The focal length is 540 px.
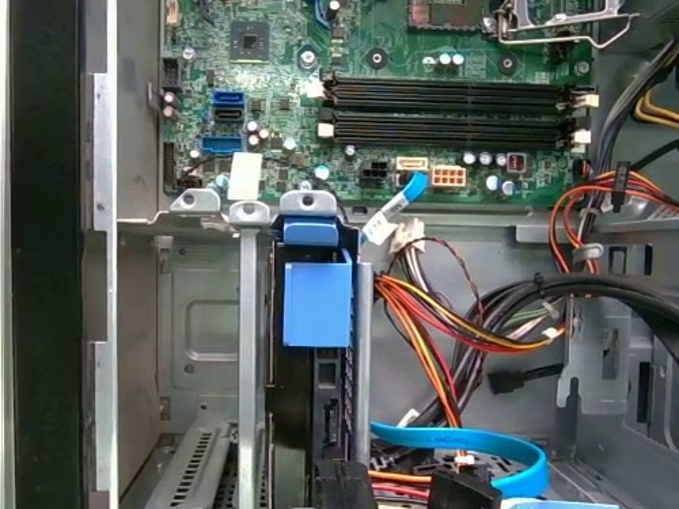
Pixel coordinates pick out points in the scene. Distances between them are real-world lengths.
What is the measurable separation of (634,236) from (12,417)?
0.282 meters

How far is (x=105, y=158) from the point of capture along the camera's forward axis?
0.499ft

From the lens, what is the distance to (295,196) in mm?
166

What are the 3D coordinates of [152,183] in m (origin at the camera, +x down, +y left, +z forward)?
(-0.039, 0.103, 0.291)

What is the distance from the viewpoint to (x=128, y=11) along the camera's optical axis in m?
0.241

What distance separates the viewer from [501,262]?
33.2cm

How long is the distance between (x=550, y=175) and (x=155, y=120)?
0.229 m

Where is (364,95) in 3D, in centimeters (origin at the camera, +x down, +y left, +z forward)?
(-8.8, -1.4, 30.5)

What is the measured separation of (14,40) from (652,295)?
10.30 inches

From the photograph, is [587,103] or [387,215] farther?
[587,103]

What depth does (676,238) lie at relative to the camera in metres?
0.251

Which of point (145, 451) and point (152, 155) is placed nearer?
point (145, 451)

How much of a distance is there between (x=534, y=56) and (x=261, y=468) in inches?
10.77

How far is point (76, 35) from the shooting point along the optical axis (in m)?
0.145

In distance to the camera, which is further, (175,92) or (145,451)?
(175,92)

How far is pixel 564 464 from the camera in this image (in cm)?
32.1

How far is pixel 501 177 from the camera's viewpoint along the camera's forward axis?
31.8 centimetres
